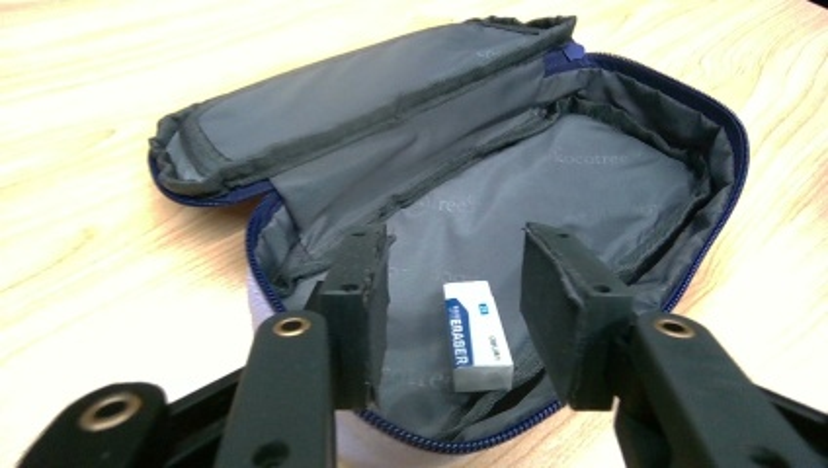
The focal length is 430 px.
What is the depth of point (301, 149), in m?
0.169
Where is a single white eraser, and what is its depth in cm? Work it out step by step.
Pixel: (479, 332)
Endpoints: (473, 282), (485, 391)
Apparent size = sqrt((485 - 473)^2 + (391 - 282)^2) = 110 px
True size ≈ 4.0 cm
Depth = focal length * true size / apparent size = 430 * 4.0 / 110 = 15.6 cm
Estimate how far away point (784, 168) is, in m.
0.242
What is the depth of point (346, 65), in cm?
22.8
